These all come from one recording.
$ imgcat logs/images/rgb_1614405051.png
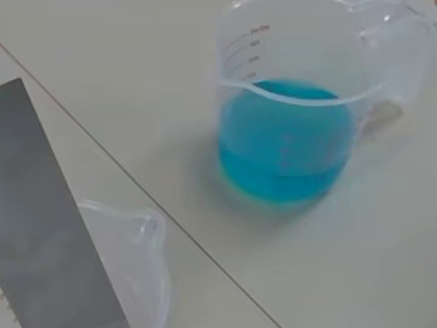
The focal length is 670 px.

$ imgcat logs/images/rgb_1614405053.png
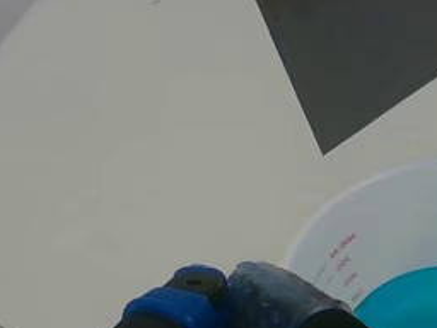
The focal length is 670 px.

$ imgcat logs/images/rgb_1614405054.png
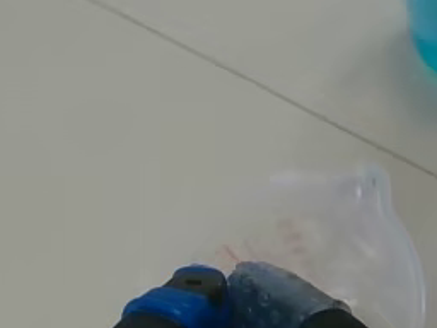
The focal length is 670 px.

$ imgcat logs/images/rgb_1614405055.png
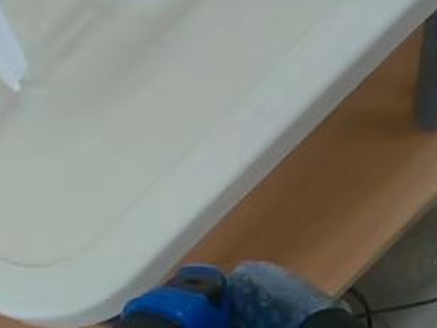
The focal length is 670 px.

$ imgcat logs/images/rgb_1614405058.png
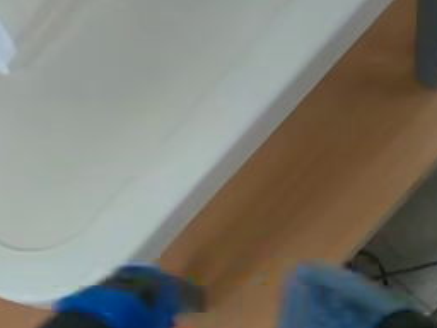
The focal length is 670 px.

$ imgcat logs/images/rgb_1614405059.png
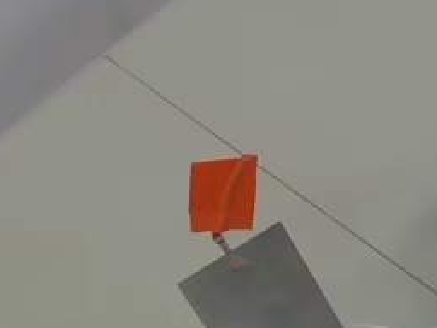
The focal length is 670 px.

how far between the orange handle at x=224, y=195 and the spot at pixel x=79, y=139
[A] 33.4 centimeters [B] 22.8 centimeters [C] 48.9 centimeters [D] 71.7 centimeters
A

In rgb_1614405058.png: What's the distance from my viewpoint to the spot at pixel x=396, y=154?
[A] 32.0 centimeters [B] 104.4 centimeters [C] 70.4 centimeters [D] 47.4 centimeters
D

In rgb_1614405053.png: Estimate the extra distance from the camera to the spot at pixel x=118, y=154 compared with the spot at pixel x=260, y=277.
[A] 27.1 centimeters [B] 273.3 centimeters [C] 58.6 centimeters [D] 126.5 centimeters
A

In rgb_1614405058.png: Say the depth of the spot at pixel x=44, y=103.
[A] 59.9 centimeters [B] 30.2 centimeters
B

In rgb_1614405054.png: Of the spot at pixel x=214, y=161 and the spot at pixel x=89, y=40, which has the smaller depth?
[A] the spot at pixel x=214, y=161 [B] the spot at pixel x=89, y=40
A

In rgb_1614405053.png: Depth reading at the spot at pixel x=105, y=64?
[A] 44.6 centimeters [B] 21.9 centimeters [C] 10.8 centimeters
A

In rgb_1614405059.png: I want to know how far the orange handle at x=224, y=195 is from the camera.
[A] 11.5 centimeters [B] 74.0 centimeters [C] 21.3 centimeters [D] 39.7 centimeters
C

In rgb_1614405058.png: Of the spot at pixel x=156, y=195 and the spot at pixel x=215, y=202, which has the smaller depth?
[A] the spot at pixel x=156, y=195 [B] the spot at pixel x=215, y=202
A

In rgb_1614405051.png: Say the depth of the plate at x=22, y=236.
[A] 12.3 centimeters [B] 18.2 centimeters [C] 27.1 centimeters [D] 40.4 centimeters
C

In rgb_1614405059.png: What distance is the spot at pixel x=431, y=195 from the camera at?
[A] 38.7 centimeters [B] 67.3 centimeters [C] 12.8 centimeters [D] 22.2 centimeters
A

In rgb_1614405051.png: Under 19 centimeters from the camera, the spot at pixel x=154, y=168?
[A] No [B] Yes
A

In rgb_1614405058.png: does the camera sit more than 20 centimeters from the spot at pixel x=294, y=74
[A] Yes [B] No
A

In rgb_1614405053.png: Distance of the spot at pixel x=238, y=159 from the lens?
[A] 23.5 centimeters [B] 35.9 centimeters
B

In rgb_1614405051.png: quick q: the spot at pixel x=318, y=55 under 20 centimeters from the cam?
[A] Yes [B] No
B

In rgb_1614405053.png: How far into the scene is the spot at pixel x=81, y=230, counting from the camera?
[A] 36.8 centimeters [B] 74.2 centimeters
A

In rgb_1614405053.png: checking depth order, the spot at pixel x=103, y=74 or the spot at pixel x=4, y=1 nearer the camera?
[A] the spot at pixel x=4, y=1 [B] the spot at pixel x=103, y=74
B

